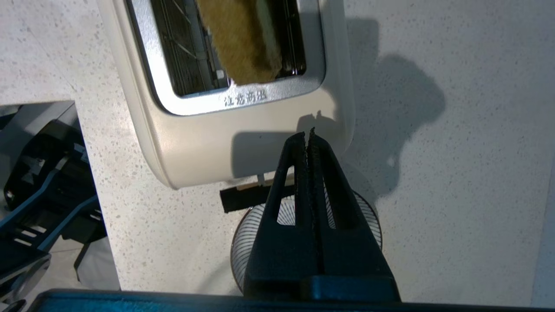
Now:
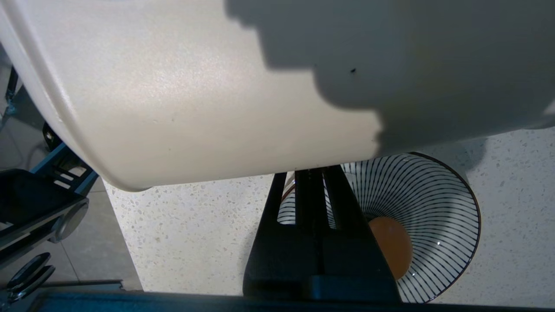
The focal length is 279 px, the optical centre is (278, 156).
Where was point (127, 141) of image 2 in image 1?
[179, 164]
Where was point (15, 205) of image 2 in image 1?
out of view
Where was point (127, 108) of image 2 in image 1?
[182, 152]
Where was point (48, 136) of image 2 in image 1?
[9, 195]
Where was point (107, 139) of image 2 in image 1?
[172, 163]
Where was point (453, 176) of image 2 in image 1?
[357, 196]
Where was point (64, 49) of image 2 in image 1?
[163, 133]
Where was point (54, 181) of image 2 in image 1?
[15, 239]
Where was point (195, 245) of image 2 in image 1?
[175, 266]
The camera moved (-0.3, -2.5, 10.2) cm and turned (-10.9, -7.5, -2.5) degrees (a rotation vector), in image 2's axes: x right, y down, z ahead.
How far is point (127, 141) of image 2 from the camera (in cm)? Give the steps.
Same point in image 1: (179, 164)
Lens distortion: small
Corrected for the turn = (179, 164) rotated by (10.9, 7.5, 2.5) degrees = (218, 108)
Shift in x = 218 - 127 = 91 px
Pixels from centre = 218 - 278 = -60 px
Depth = (focal length * move right - pixels from centre * move ahead) / shift = (279 * (-0.3) - (-60) * 10.2) / 91 = (-83.7 - (-612)) / 91 = 528.3 / 91 = 5.8 cm
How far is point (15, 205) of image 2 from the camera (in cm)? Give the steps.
Same point in image 1: out of view, so can't triangulate
Depth by eye: about 59.2 cm
